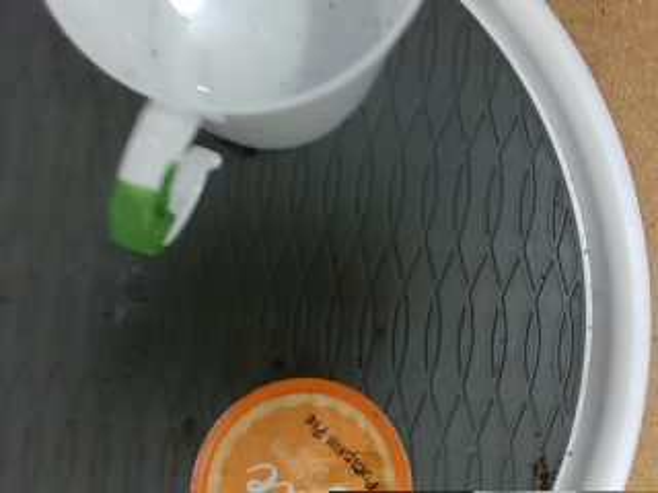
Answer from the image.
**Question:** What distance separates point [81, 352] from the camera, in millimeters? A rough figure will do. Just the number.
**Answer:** 184

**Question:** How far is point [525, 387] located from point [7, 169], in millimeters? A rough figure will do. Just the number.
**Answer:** 165

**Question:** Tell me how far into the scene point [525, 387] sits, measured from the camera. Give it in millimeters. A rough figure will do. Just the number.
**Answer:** 188

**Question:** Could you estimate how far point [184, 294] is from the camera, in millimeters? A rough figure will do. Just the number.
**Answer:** 186

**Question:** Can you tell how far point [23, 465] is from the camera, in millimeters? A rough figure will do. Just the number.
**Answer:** 183

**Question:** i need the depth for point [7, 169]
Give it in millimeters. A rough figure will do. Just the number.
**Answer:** 185

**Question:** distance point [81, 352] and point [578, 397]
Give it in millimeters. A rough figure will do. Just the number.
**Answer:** 146

